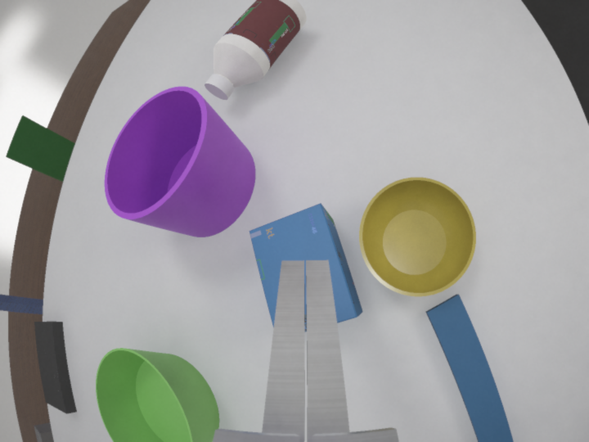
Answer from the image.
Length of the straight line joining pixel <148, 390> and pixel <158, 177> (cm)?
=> 23.2
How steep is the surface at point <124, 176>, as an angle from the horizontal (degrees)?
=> 88
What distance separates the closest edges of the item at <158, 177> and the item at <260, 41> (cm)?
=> 3.3
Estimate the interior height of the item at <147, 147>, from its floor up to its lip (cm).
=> 8.0
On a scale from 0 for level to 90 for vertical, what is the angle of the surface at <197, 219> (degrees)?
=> 87
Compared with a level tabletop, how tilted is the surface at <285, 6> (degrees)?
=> 50
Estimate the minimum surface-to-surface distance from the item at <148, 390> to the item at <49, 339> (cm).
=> 18.8
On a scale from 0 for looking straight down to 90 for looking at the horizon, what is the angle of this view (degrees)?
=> 23
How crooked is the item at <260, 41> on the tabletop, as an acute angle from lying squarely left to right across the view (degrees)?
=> 59
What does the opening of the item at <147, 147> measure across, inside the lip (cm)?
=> 10.9
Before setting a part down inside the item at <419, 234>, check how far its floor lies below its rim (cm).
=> 2.8
